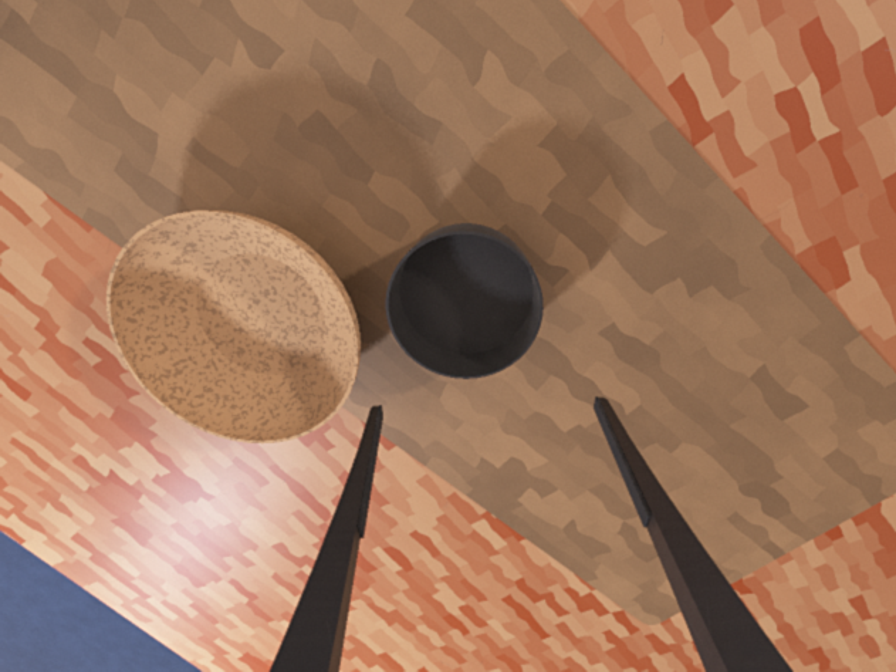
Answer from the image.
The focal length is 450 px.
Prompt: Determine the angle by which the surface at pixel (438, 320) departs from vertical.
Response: 90°

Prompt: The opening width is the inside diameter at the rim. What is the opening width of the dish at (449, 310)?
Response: 6.9 centimeters

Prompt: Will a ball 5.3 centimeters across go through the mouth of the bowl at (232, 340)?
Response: Yep

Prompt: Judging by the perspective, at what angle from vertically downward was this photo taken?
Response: 25°

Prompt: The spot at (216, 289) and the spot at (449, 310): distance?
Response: 12.1 centimeters

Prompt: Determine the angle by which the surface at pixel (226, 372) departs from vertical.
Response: 61°

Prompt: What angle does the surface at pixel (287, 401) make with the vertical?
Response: 52°

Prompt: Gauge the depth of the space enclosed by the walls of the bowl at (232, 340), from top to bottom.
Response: 2.8 centimeters

